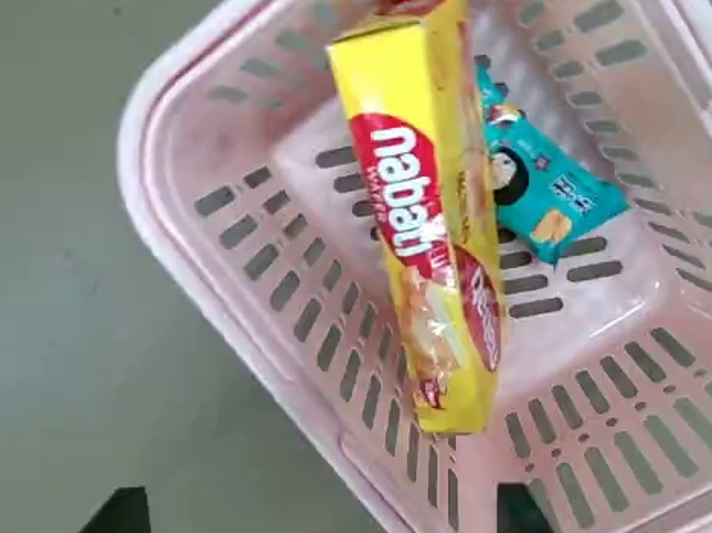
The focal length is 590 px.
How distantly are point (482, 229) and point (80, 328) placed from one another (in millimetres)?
279

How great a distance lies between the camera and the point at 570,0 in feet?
0.781

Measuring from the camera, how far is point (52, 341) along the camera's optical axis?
40.7cm

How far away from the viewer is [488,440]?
35.3cm

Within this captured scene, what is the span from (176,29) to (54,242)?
160mm

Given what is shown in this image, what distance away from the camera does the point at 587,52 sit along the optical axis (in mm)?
257

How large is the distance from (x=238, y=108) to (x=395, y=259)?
10.0 centimetres

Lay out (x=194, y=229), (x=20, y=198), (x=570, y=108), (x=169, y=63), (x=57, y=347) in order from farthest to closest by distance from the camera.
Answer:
(x=57, y=347) > (x=20, y=198) > (x=570, y=108) > (x=194, y=229) > (x=169, y=63)

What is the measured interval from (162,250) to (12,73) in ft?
0.744

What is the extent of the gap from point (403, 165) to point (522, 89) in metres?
0.145

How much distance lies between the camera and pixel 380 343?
334mm

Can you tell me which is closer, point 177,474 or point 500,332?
point 500,332

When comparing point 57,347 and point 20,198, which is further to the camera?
point 57,347

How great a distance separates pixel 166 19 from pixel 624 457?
0.344 metres

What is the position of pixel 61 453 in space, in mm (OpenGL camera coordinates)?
(-217, -138, -430)

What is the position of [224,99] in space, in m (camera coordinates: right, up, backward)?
(-0.054, 0.068, -0.243)

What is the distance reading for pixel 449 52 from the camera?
239 millimetres

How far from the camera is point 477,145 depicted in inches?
11.35

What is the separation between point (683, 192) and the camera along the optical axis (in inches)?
10.23

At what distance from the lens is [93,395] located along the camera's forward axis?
415 millimetres

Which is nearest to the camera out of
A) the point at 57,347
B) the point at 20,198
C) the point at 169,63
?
the point at 169,63

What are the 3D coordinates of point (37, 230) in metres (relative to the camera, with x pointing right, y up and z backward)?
(-0.209, 0.023, -0.387)

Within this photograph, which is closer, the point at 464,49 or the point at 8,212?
the point at 464,49
